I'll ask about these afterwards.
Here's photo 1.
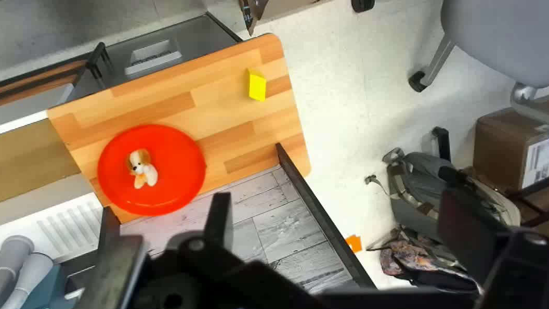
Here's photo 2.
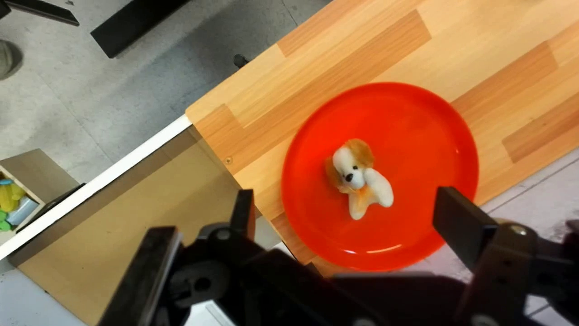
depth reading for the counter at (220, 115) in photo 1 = 667 millimeters
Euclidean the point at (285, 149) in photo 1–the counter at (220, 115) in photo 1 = 138 millimeters
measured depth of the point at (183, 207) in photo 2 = 421 millimeters
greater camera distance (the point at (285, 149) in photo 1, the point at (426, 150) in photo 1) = The point at (426, 150) in photo 1
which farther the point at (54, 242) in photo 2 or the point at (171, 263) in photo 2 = The point at (54, 242) in photo 2
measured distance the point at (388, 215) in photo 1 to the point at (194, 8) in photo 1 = 1094 millimeters
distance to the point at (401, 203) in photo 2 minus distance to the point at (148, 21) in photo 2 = -451 millimeters
